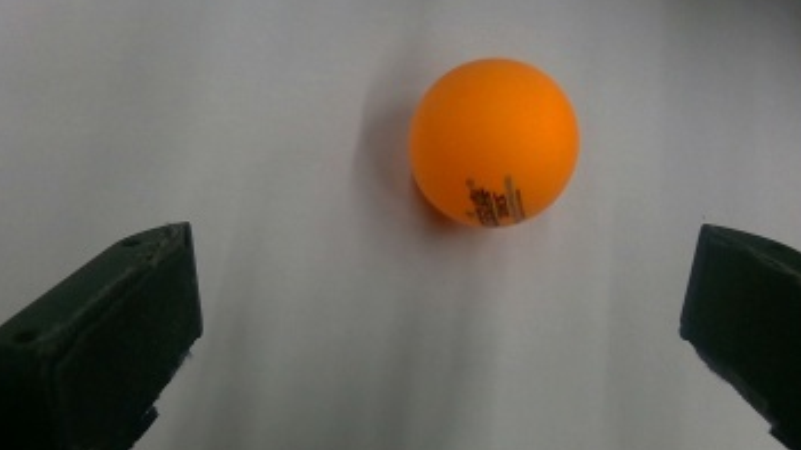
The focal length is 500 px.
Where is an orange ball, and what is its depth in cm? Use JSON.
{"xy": [491, 126], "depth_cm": 10.2}
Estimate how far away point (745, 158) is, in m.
0.171
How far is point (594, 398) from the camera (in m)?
0.138
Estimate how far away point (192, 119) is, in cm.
12.5
